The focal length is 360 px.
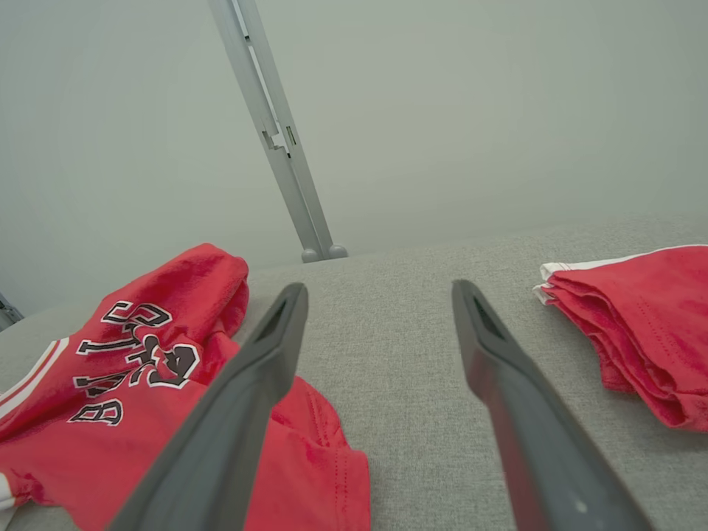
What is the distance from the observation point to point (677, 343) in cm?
18.6

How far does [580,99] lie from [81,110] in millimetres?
964

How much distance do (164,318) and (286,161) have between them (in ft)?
1.550

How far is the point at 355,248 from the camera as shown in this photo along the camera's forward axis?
0.816 metres

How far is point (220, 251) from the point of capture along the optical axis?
0.373 metres

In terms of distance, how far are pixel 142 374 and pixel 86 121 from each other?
2.394 feet

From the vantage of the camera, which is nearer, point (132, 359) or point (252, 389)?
point (252, 389)

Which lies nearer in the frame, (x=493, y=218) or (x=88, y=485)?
(x=88, y=485)

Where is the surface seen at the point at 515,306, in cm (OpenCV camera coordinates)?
(13.7, 3.5, 30.4)

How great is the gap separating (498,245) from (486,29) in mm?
386

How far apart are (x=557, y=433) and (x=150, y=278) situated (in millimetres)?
362

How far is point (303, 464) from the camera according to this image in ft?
0.682

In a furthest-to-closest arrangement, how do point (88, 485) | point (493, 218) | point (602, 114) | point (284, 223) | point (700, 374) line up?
1. point (284, 223)
2. point (493, 218)
3. point (602, 114)
4. point (88, 485)
5. point (700, 374)

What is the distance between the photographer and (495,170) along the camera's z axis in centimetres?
67.4

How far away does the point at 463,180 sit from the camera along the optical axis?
2.276ft

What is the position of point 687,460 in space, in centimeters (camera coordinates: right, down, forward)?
(17.4, 10.2, 17.6)

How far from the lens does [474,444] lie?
21.5 centimetres

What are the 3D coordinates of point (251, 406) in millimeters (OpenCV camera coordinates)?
(-20, 28, 71)

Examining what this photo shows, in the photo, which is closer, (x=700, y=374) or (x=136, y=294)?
(x=700, y=374)

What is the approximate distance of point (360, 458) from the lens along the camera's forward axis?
210 mm

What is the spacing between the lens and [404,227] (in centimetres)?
76.9

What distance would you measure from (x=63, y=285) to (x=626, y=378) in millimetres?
1290

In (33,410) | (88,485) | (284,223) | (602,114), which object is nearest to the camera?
(88,485)
